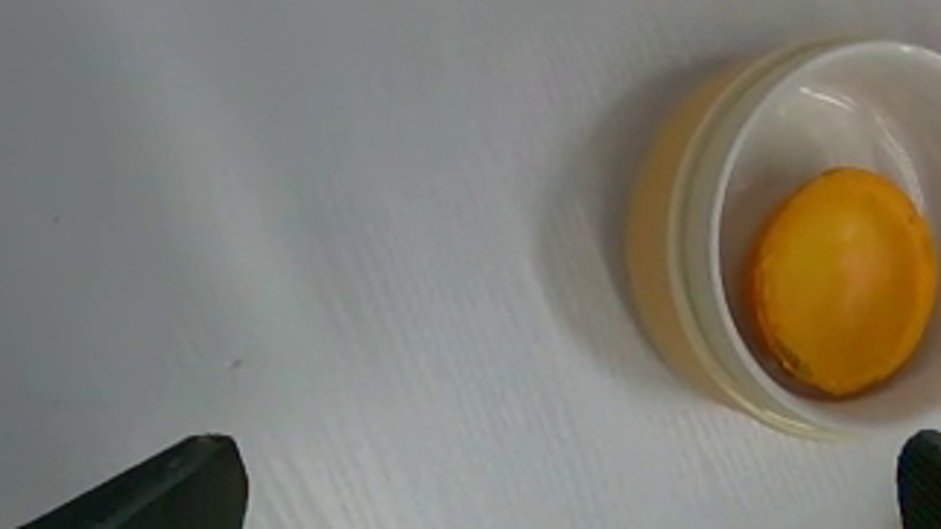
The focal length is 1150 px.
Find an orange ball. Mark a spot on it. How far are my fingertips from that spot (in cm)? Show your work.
Where the fingertips would meet: pixel (559, 464), depth ≈ 14.9 cm
Orange ball: pixel (846, 270), depth ≈ 32.9 cm
Ahead = object depth − fingertip depth = 32.9 − 14.9 = 18.0 cm
Right of the fingertips ≈ 8.4 cm
Down from the fingertips ≈ -3.3 cm
Distance = √(ahead² + right² + down²) = √(18.0² + 8.4² + (-3.3)²) = 20.1 cm
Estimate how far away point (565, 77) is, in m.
0.34
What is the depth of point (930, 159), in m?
0.35
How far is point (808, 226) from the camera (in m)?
0.32
